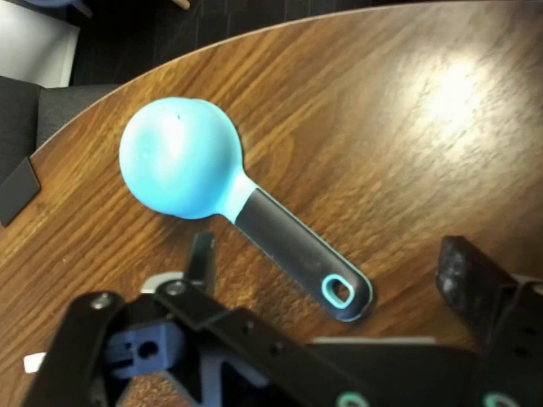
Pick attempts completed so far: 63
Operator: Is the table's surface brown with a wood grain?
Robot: Yes, it is
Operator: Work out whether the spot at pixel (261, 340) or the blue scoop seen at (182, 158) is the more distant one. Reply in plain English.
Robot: Probably the blue scoop seen at (182, 158).
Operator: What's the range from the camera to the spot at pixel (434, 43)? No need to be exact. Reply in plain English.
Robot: I'd estimate 169 mm.
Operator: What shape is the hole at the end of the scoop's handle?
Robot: A rounded oval
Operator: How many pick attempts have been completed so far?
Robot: 63 pick attempts
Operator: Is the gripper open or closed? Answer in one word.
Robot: Open
